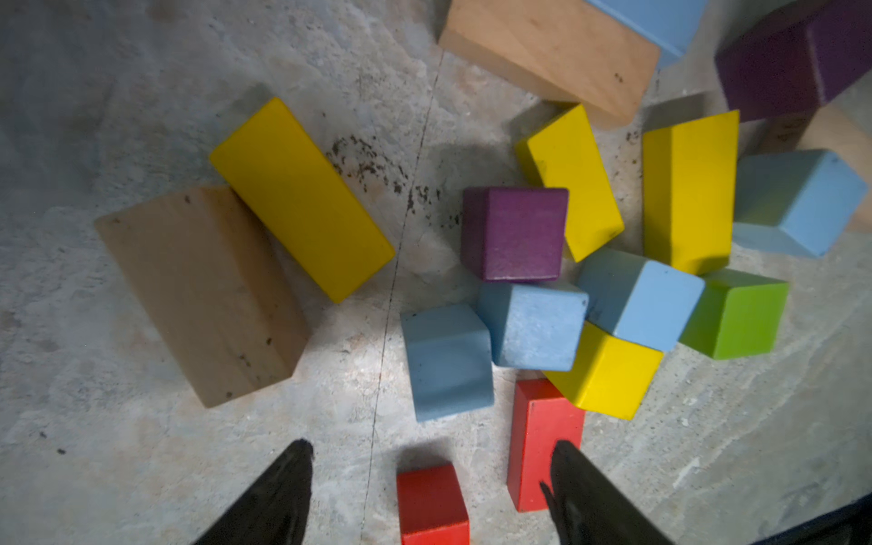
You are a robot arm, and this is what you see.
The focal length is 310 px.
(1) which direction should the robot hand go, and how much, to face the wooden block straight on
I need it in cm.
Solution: 6.6 centimetres left / 4.5 centimetres up
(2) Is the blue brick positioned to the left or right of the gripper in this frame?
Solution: right
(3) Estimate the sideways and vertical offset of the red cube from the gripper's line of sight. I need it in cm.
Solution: 0.1 centimetres right / 5.7 centimetres down
